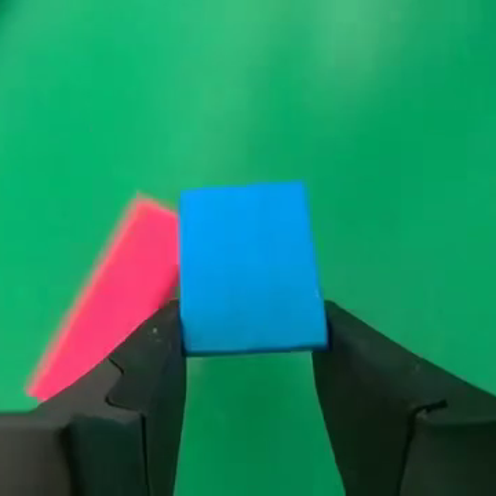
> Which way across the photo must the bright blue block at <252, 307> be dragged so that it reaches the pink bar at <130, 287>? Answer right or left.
left
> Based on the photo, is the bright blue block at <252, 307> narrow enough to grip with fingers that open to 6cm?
yes
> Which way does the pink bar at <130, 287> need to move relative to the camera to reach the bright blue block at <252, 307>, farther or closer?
closer
